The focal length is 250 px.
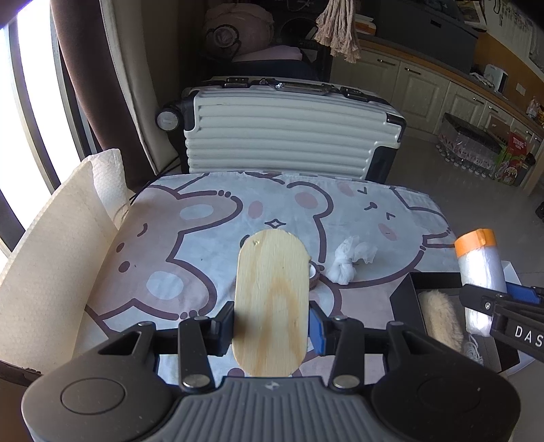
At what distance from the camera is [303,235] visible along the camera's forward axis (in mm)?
450

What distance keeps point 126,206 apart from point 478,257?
0.617 metres

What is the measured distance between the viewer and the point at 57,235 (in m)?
0.292

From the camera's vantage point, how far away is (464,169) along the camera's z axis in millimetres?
1132

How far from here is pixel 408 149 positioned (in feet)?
3.815

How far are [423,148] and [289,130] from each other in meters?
1.164

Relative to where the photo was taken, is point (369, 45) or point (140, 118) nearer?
point (140, 118)

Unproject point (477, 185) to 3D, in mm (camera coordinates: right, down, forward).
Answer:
(1152, -360, 1047)

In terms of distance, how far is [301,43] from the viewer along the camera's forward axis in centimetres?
83.0

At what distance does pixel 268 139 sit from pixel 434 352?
1.678 ft

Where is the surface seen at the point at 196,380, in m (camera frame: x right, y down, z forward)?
(-0.021, 0.036, 0.061)

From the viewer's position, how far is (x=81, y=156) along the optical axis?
43.8 cm

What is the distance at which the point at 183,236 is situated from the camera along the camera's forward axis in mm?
437

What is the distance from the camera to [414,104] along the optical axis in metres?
1.114

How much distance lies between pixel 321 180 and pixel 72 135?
1.932 ft

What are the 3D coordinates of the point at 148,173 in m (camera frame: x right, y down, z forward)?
(-0.295, -0.182, 0.539)

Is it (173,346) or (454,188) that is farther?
(454,188)

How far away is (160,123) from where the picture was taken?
0.452m

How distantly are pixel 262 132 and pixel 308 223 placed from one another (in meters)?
0.215

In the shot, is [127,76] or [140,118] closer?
[127,76]

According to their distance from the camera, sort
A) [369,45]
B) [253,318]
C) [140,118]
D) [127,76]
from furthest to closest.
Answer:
[369,45], [140,118], [127,76], [253,318]

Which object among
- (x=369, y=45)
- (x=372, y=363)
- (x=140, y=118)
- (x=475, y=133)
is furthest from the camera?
(x=475, y=133)

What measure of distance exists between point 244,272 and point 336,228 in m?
0.353
